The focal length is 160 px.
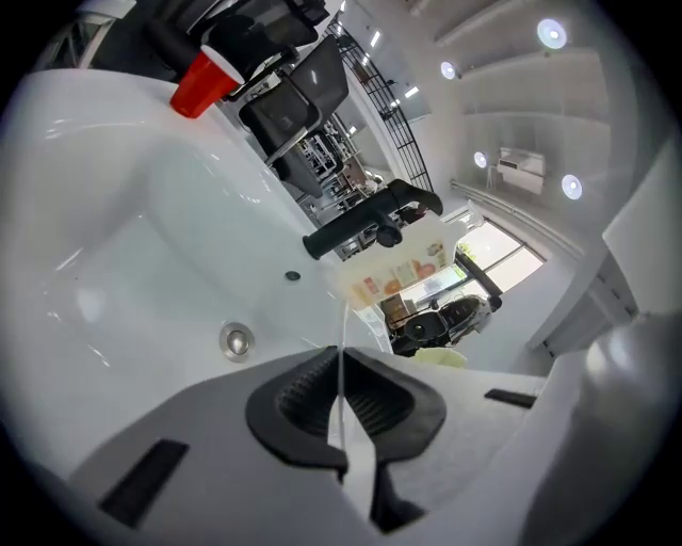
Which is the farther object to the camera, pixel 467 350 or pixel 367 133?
pixel 367 133

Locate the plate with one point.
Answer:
(342, 339)

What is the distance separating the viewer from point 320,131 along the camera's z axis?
0.86 m

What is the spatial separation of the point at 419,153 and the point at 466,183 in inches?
86.97

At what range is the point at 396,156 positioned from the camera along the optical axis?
456.1cm

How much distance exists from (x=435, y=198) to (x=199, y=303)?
0.33 meters

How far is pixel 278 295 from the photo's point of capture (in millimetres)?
238

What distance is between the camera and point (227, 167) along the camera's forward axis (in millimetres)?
157

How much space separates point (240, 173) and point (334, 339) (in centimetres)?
33.2

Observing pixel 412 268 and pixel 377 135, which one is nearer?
pixel 412 268

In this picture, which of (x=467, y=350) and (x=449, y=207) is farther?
(x=449, y=207)

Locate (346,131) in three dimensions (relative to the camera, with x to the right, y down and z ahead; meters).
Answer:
(0.280, -4.505, 4.317)

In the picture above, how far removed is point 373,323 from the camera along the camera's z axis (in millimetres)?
393

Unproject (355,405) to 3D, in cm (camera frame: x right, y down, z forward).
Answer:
(1.1, 8.9, 8.7)

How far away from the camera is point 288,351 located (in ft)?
0.85

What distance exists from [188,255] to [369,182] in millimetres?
4882

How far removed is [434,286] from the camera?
157.13 inches

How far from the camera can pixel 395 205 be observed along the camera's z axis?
0.21 m
